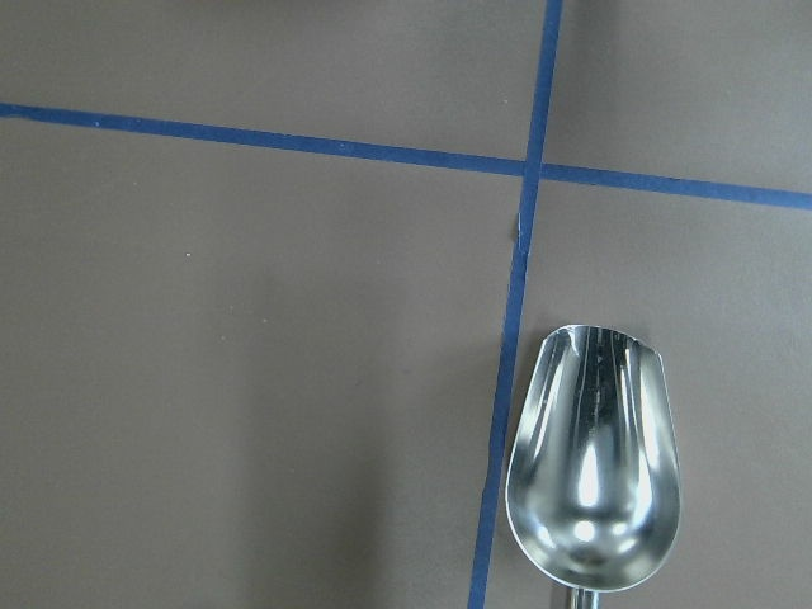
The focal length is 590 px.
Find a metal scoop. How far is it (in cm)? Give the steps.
Location: (593, 472)
Edge pixels: (509, 466), (678, 466)
Size in the image = 678 - 509 = 169 px
Actual size ≈ 9.9 cm
Distance from the camera = focal length · actual size / size in the image = 590 · 9.9 / 169 = 34.6 cm
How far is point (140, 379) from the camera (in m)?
0.38
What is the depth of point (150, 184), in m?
0.39
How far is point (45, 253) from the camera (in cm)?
38.8
